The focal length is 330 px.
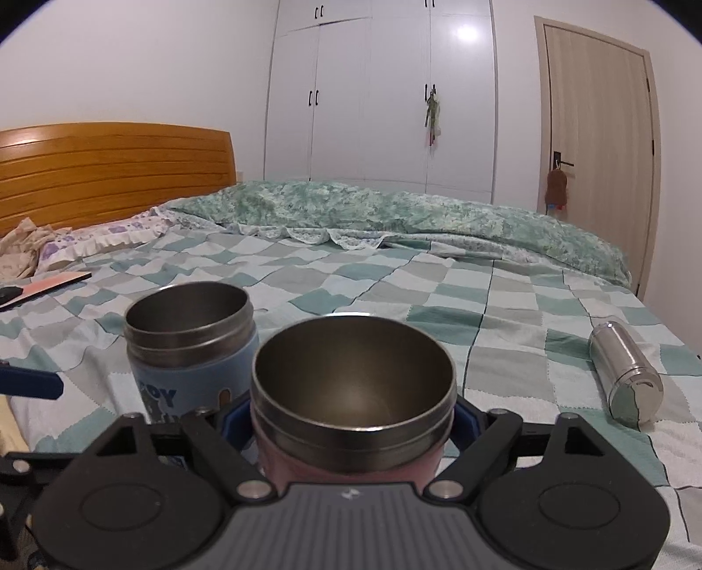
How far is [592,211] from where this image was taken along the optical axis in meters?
1.62

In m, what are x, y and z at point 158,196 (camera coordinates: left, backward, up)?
(1.067, -1.467, 0.658)

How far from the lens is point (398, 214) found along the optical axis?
3.223ft

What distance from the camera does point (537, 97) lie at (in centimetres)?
150.6

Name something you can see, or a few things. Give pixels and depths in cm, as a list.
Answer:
- blue cup (189, 347): 14.2 cm
- steel flask (625, 377): 22.3 cm
- pink cup (351, 395): 14.3 cm
- wooden headboard (110, 176): 113.9 cm
- pillow (101, 237): 86.2 cm

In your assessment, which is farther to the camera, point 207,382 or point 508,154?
point 508,154

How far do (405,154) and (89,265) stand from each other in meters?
1.95

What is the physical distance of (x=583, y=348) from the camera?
1.186 feet

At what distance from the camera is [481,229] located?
0.87 metres

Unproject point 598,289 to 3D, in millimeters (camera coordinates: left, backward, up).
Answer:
(-609, -639, 68)

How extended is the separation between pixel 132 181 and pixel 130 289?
3.878ft

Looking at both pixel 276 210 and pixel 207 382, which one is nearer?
pixel 207 382

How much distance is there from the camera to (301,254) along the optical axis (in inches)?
32.08

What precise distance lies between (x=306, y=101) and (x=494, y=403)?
2.57 metres

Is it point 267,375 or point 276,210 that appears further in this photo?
point 276,210

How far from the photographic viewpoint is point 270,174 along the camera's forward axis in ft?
7.93

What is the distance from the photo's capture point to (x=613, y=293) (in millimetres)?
603

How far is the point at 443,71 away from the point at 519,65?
1.755 feet
